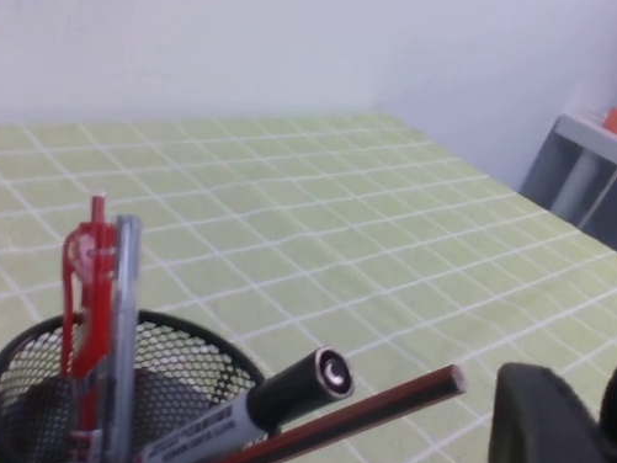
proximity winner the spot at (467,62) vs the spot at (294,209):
the spot at (294,209)
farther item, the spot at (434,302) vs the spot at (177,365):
the spot at (434,302)
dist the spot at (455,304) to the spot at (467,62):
51.3 centimetres
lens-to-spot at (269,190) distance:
62.4 centimetres
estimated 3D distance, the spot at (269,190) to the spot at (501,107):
58.6 centimetres
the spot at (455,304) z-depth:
54.9 centimetres
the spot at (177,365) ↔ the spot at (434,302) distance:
30.7 centimetres
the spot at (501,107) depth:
109.9 centimetres
